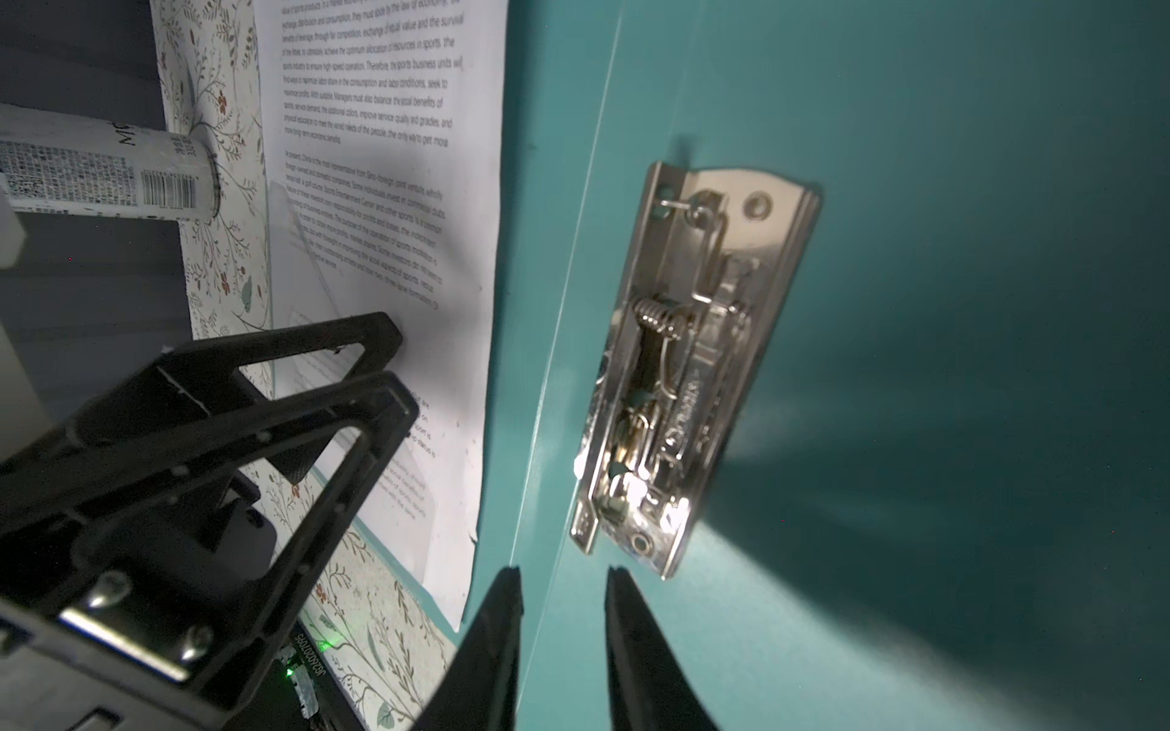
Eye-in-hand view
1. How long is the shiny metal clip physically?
~3.9 inches.
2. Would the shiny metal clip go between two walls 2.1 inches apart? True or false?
True.
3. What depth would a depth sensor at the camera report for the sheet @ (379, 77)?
~6.4 inches.
